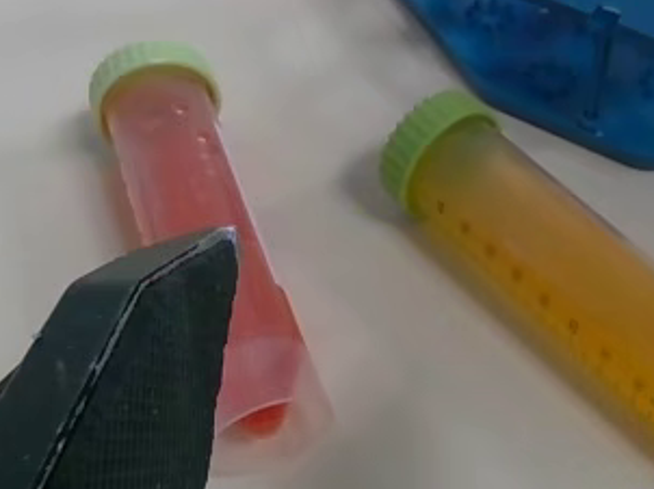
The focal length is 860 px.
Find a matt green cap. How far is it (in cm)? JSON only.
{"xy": [453, 109], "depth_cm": 20.9}
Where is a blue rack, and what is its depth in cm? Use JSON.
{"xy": [607, 18], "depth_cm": 21.7}
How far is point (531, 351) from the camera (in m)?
0.196
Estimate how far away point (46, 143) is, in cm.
23.7
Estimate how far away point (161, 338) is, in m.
0.077
